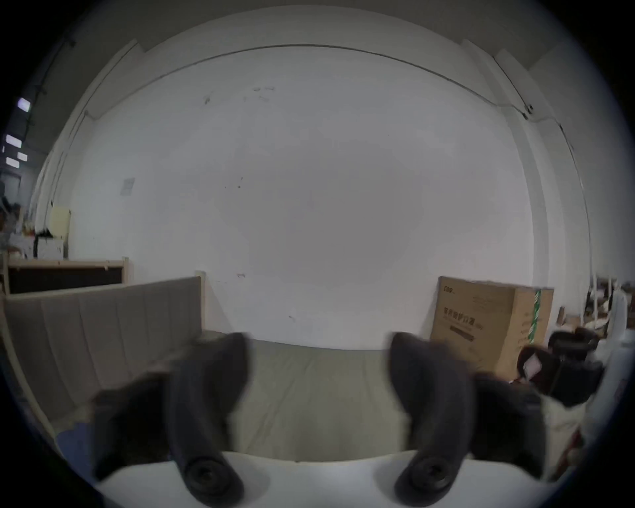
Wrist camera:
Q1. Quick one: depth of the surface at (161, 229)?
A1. Around 41.3 in

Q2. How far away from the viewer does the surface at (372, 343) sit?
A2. Around 41.4 in

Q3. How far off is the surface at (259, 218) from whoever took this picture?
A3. Around 42.2 in

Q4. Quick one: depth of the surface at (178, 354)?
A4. Around 26.9 in

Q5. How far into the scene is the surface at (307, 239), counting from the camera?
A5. Around 42.2 in

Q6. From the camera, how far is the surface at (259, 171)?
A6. Around 42.4 in

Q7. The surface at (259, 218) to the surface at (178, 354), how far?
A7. Around 34.8 in

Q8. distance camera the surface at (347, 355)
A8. Around 37.5 in

